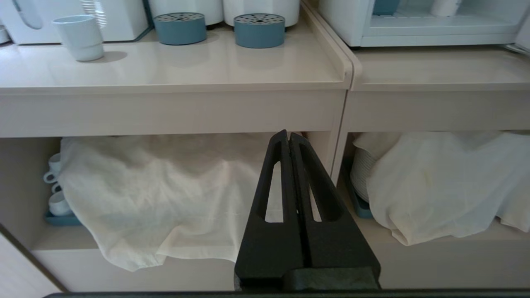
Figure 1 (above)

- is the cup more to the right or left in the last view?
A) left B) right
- A
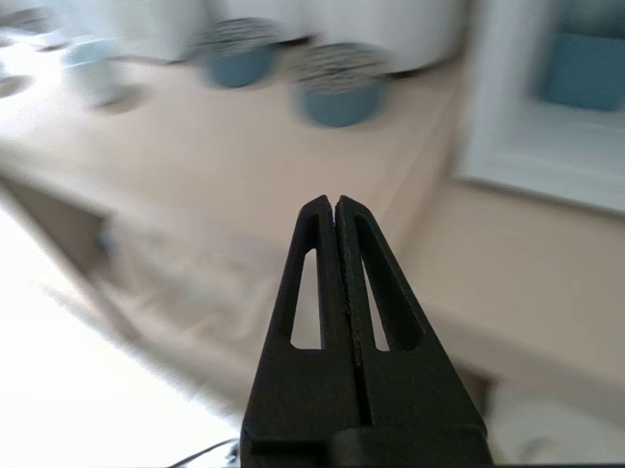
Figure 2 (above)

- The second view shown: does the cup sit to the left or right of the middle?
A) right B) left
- B
